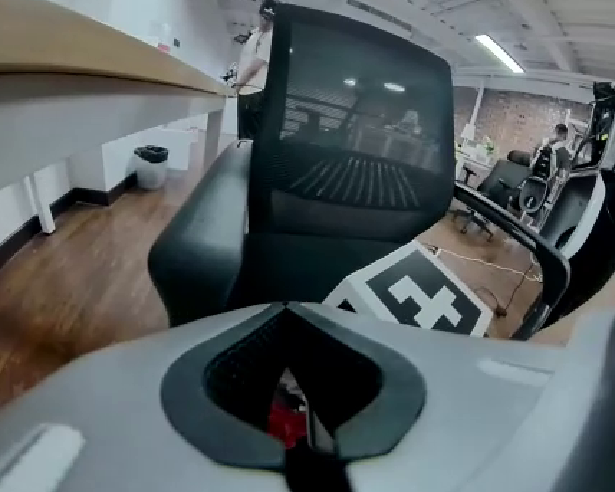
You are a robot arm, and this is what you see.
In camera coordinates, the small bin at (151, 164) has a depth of 49 inches.
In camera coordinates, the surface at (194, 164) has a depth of 79 inches.
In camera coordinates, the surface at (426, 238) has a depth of 72 inches.
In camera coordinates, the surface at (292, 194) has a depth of 16 inches.
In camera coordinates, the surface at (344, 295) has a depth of 4 inches.
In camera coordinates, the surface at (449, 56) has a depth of 118 inches.
